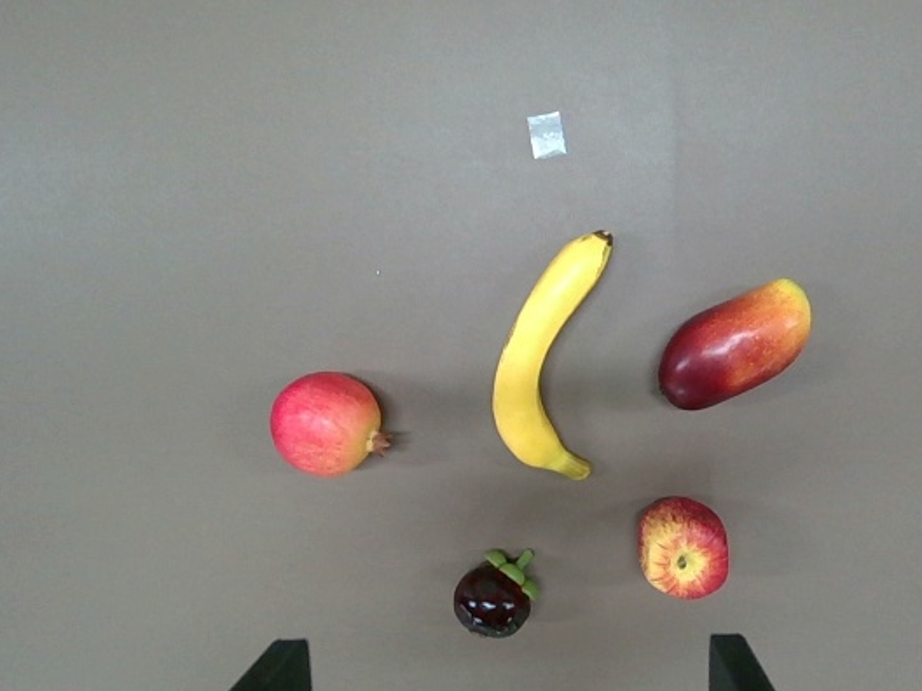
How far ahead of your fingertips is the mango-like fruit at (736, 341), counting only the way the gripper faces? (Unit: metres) ~0.306 metres
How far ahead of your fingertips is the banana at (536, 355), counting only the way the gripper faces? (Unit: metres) ~0.334 metres
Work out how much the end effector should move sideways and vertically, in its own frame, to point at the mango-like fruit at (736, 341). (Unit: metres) right: 0.132 metres, then up: 0.074 metres
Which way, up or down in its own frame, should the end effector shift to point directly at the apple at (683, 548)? down
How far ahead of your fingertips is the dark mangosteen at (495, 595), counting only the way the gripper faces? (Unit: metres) ~0.347 metres
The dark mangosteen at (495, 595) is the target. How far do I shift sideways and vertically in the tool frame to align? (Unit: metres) left: 0.038 metres, then down: 0.122 metres
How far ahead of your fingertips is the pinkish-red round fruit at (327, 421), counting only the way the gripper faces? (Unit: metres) ~0.314 metres
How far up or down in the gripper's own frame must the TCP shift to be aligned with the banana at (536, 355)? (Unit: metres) up: 0.063 metres
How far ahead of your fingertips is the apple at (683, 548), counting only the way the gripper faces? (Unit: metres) ~0.325 metres
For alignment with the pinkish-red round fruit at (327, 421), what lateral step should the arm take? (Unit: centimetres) left: 15.2 centimetres
